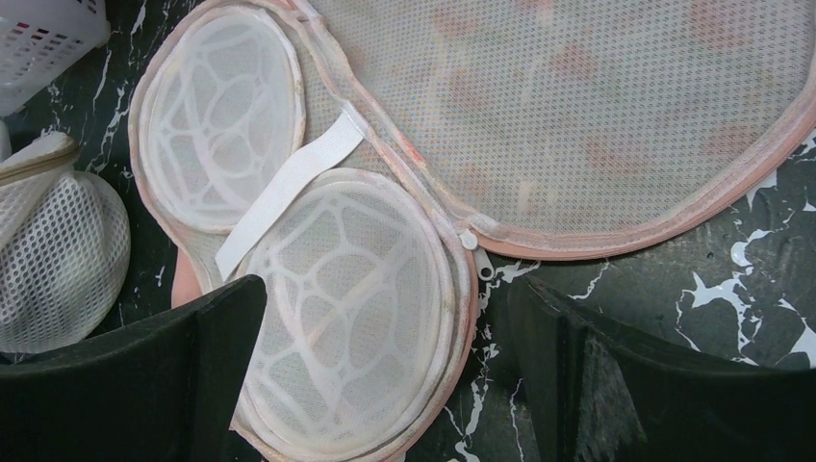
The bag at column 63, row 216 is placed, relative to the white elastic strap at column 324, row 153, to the left in this shot.
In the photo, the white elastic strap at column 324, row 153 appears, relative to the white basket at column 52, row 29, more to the right.
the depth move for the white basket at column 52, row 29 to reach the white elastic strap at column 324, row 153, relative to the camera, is closer
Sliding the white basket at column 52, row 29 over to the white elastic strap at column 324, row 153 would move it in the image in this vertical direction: down.
